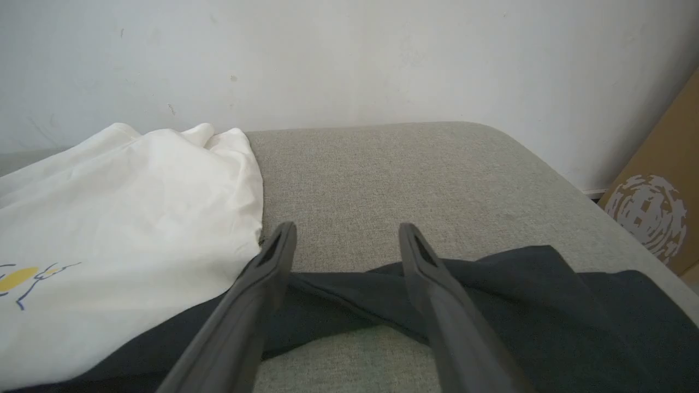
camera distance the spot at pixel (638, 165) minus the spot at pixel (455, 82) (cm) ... 8.3
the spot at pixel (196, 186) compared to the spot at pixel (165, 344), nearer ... spot at pixel (165, 344)
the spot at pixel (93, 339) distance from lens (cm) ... 15.0
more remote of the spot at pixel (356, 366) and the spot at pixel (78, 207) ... spot at pixel (78, 207)
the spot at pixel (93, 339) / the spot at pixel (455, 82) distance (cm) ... 56.9
